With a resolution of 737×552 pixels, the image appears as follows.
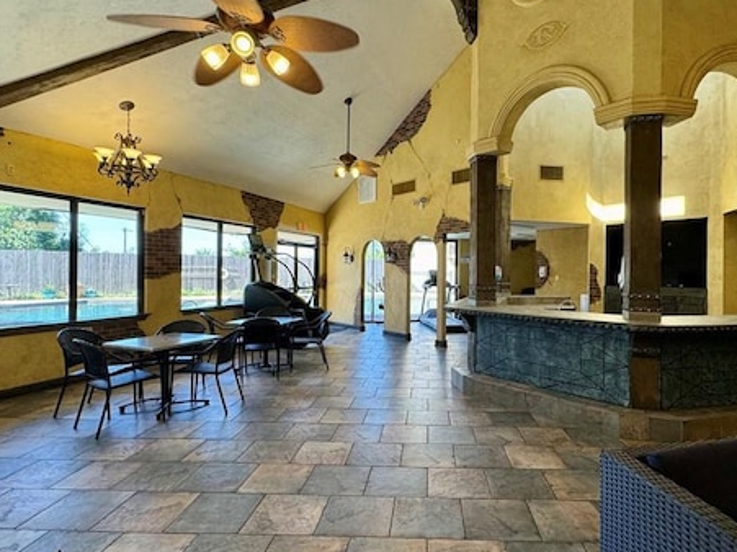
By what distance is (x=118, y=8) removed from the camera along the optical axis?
394 cm

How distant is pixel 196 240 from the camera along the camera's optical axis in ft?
26.8

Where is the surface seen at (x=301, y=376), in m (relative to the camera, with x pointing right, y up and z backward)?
(-0.84, -1.32, -6.20)

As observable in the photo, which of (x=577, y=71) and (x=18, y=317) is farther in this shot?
(x=18, y=317)

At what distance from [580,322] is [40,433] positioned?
4680mm

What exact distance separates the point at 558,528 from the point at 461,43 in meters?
7.55

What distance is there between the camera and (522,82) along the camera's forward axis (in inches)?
183

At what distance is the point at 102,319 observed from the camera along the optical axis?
6461 millimetres

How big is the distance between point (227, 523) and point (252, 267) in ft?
23.3

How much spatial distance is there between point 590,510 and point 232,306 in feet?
24.5

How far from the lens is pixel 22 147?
5.53 metres

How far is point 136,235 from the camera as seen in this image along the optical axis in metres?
7.07

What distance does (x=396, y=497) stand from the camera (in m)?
2.79

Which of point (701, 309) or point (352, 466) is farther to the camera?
point (701, 309)

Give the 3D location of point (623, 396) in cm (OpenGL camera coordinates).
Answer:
(218, -102, -367)

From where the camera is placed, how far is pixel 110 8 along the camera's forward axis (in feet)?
12.8

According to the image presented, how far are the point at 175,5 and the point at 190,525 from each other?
3918mm

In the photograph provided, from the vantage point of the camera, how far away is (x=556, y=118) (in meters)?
8.32

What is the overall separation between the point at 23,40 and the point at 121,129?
2.13 metres

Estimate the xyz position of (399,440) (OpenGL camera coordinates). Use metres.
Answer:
(0.28, -1.34, -3.74)

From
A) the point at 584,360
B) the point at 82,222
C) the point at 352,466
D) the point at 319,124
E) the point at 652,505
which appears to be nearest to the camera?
the point at 652,505

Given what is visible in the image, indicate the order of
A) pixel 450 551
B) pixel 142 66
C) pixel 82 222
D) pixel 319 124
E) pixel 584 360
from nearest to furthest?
1. pixel 450 551
2. pixel 584 360
3. pixel 142 66
4. pixel 82 222
5. pixel 319 124

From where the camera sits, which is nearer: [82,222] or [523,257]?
[82,222]
